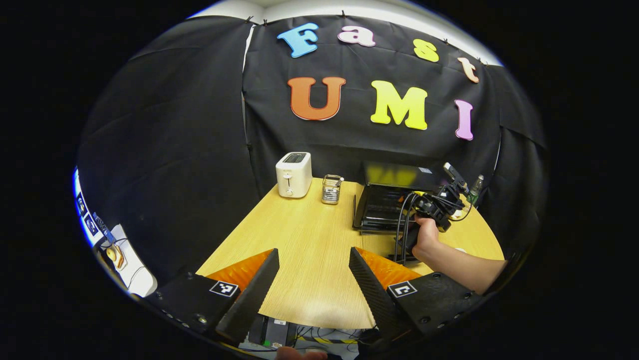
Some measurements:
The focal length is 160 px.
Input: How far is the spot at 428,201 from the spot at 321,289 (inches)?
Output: 13.3 in
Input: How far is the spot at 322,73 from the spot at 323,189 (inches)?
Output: 28.6 in
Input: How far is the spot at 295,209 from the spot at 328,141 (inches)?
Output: 19.0 in
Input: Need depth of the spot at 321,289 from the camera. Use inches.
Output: 12.1 in
